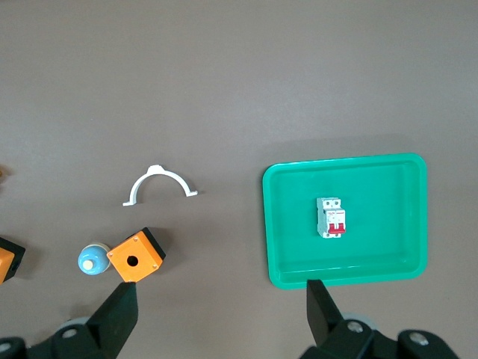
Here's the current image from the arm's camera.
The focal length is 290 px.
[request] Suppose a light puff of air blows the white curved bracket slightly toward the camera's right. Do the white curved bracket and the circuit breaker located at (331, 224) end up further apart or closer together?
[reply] closer together
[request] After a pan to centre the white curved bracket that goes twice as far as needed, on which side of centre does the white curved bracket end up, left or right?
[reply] right
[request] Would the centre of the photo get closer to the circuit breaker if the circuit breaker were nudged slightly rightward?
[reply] no
